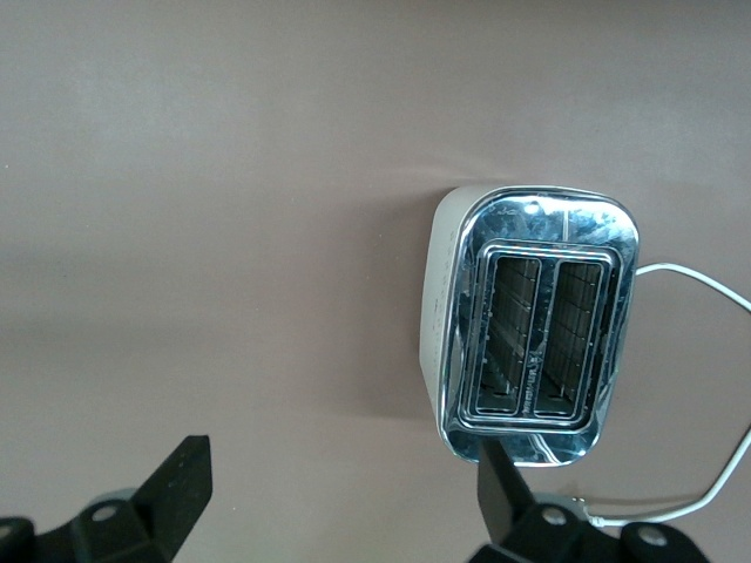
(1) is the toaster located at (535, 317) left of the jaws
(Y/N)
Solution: N
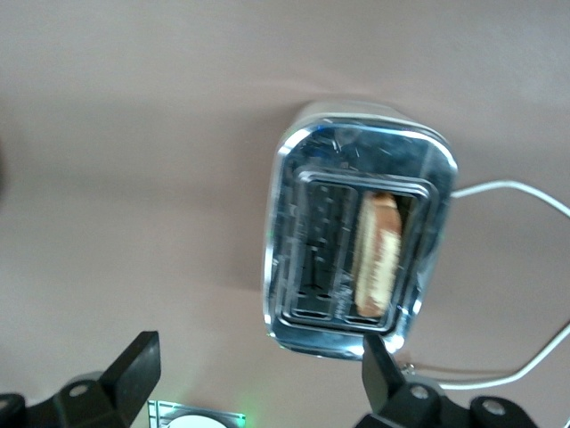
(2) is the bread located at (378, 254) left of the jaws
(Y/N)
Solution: N
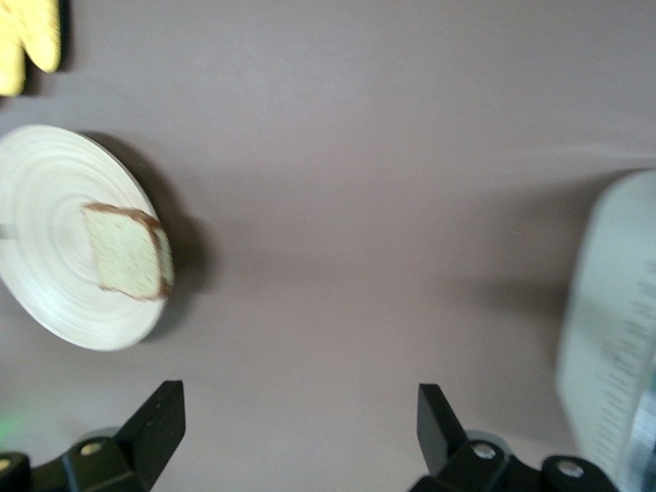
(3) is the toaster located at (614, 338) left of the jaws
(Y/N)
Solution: N
